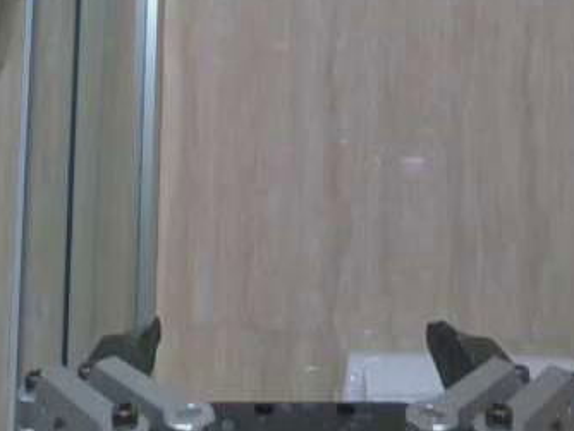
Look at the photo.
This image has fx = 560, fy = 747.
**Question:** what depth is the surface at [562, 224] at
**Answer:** 1.068 m

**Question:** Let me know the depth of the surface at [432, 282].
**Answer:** 1.070 m

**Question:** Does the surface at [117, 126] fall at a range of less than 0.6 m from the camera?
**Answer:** Nope

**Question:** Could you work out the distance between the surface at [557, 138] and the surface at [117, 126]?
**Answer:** 0.808 m

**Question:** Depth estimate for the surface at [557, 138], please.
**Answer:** 1.068 m

